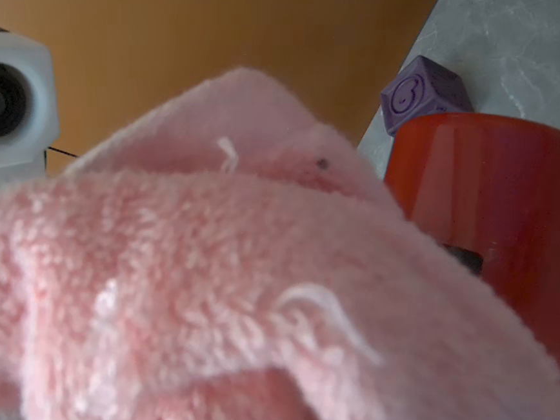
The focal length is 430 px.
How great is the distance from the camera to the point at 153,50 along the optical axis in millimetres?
492

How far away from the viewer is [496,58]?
0.45 meters

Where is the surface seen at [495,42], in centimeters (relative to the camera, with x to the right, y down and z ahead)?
(19.7, -14.8, 45.3)

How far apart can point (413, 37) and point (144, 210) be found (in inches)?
23.39

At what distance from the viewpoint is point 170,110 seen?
0.250 feet

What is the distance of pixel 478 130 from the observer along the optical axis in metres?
0.21

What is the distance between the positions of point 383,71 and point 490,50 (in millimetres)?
155

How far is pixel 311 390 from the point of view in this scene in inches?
2.21

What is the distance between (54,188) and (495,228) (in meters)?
0.19

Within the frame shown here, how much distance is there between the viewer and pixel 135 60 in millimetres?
490

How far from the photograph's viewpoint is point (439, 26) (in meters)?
0.52

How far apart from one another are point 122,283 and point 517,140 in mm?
196

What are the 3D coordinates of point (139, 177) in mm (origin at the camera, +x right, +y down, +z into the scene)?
(-20, -4, 59)

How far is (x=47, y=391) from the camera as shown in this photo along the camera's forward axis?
0.163 ft

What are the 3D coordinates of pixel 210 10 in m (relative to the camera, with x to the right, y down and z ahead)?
(-0.084, -0.218, 0.494)

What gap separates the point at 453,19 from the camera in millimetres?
506

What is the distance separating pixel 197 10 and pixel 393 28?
248mm
